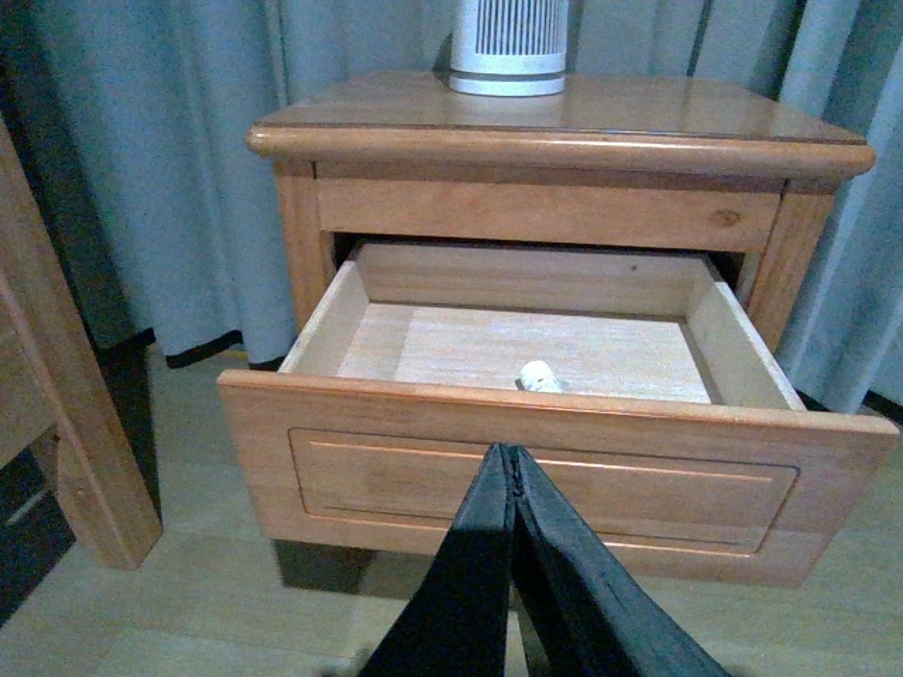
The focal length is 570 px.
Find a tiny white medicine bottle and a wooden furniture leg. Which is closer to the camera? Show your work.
Tiny white medicine bottle: at (536, 377), depth ≈ 47.8 cm
Wooden furniture leg: at (69, 411), depth ≈ 56.0 cm
Comparison: 47.8 < 56.0
Closer to the camera: tiny white medicine bottle
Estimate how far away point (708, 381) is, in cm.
49.5
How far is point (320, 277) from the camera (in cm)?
53.4
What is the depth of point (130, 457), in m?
0.662
